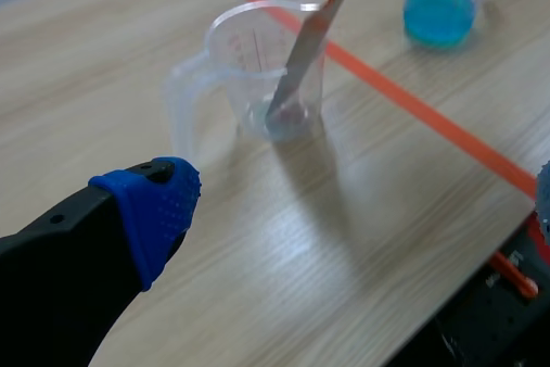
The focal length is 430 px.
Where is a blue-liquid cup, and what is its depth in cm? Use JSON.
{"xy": [440, 13], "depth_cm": 43.0}
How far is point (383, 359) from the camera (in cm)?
25.5
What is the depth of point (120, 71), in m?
0.434
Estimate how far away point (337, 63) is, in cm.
43.5
